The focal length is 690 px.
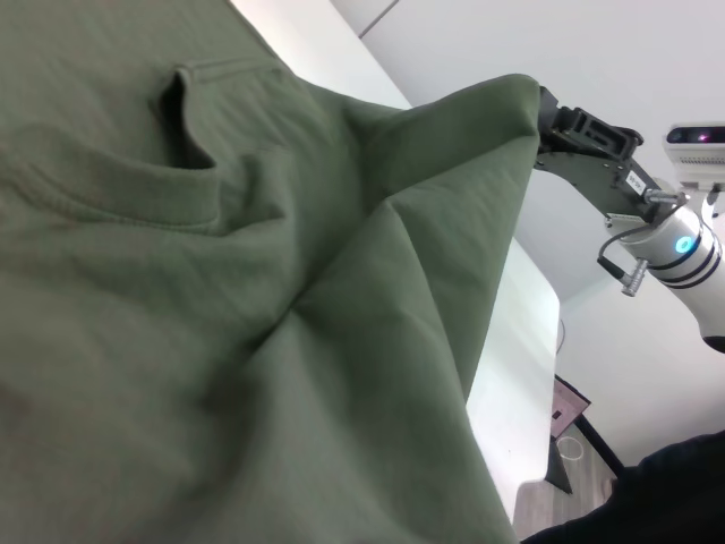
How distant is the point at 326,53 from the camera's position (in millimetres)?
665

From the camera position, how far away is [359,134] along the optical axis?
1.698 ft

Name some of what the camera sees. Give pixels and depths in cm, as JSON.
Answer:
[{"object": "cloth", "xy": [225, 317], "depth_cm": 28.3}]

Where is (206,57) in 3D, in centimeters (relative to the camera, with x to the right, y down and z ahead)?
(-9.2, -13.6, 43.1)

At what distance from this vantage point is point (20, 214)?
9.08 inches

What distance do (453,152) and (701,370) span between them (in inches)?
88.34

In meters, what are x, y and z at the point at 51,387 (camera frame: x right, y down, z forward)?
(-0.088, 0.032, 0.203)

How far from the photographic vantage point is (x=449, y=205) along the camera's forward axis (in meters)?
0.37

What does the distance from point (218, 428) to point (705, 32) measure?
73.4cm

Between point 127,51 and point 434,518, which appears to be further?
point 127,51

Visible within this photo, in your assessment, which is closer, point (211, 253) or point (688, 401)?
point (211, 253)

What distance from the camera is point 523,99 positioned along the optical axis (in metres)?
0.46

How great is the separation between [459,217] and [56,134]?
0.20m

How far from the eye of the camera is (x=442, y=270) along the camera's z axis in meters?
0.35

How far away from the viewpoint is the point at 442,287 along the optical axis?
34.5 cm

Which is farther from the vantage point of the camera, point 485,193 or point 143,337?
point 485,193

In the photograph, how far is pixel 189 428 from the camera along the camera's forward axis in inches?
9.09

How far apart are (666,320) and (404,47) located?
1845 mm
